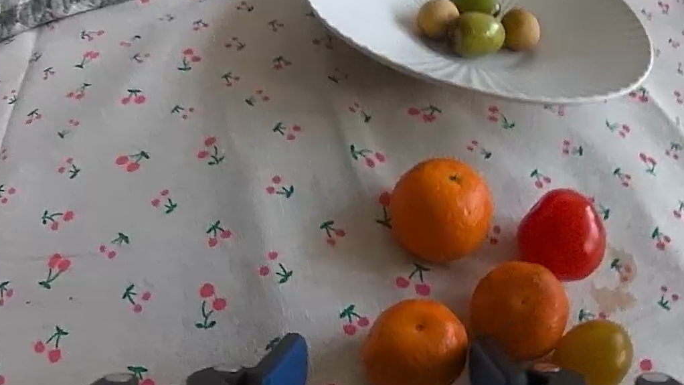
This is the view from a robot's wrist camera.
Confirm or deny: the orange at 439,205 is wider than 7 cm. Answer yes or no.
no
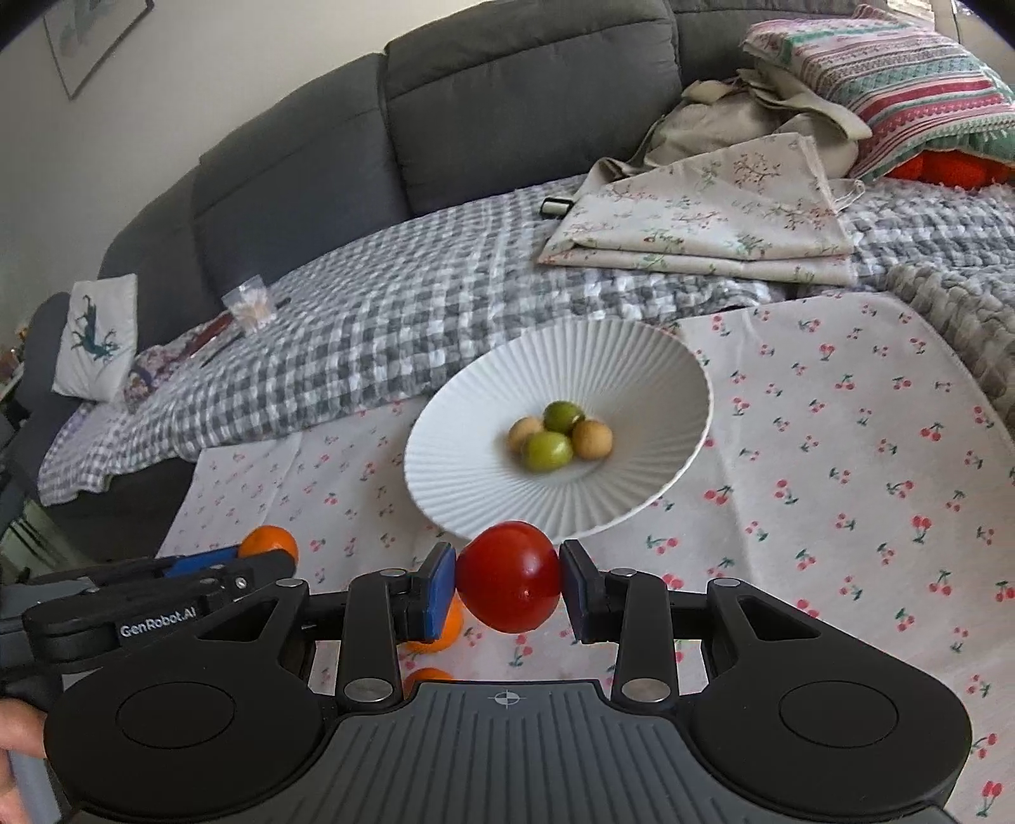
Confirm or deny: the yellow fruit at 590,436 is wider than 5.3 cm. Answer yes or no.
no
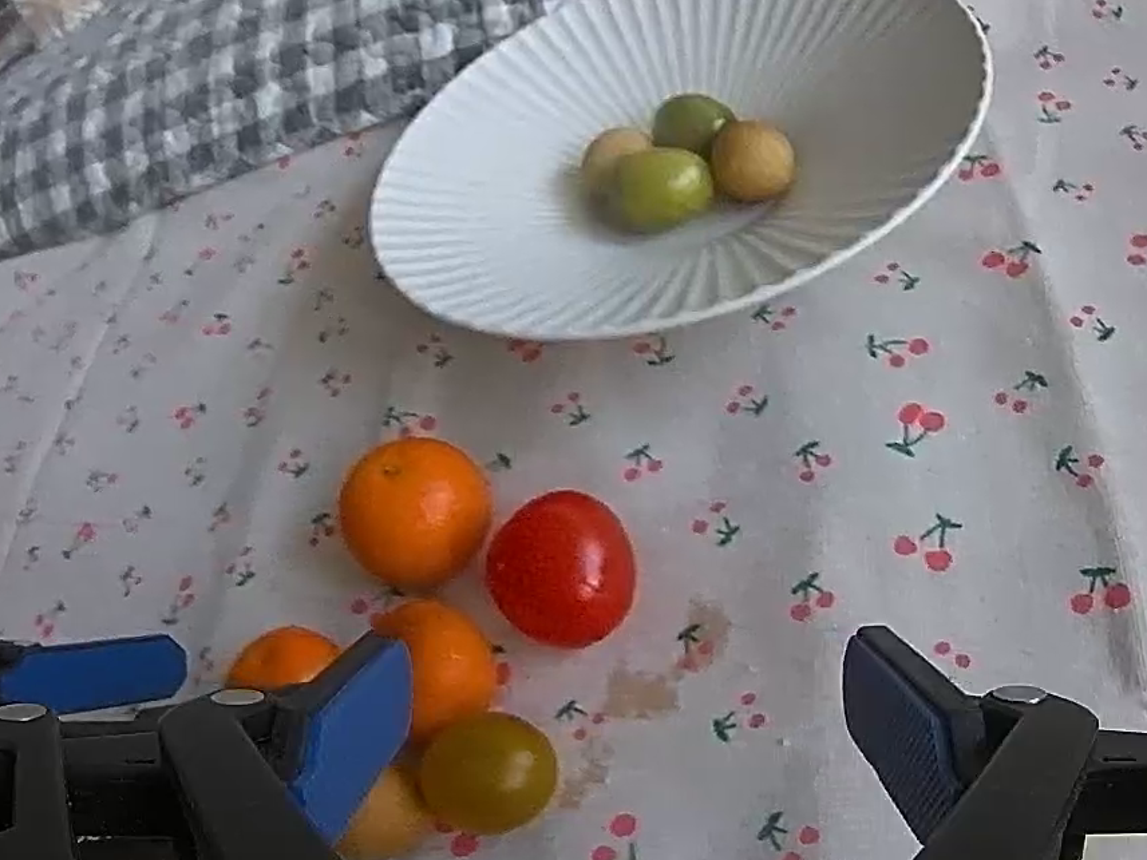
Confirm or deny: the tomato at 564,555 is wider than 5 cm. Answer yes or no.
no
